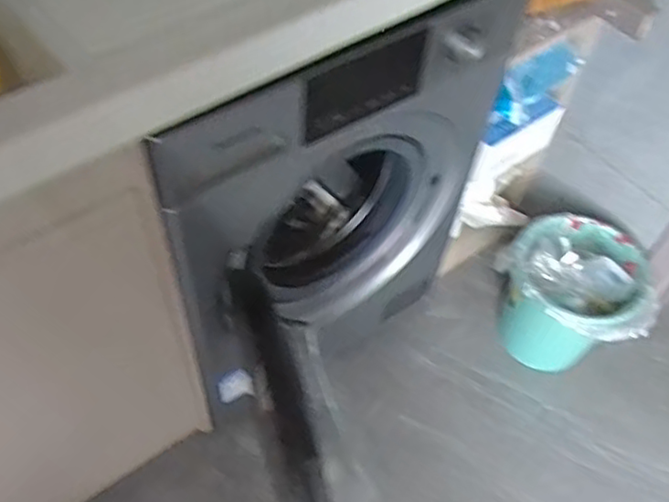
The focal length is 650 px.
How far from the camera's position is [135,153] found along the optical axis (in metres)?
0.67

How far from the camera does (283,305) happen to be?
3.947 ft

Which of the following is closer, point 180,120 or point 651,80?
point 180,120

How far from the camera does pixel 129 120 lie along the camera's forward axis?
63.3 cm

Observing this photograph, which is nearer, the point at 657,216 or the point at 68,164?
the point at 68,164

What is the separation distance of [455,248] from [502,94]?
52.9 centimetres

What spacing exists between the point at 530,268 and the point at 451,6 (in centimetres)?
64.1

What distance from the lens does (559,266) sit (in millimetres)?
1310

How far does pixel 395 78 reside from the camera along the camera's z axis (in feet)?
2.81

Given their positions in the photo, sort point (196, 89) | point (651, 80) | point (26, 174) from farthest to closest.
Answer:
point (651, 80)
point (196, 89)
point (26, 174)

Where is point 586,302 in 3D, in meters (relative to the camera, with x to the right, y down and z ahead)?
(0.491, 0.100, 1.295)

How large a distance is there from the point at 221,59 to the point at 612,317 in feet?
3.13

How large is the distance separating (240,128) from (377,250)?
0.55 metres

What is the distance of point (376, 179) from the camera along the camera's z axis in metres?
1.20

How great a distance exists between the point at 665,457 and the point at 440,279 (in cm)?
60.4

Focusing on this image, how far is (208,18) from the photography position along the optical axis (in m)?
0.69

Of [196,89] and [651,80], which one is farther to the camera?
[651,80]

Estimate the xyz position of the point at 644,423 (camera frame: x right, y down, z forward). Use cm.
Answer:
(65.3, 36.4, 139.9)

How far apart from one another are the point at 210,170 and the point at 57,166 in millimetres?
181

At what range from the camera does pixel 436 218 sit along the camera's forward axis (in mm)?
1243

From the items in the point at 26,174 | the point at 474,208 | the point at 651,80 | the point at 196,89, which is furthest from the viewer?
the point at 474,208

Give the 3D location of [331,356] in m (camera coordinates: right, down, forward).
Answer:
(-0.007, 0.216, 1.340)

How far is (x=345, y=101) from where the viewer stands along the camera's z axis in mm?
826
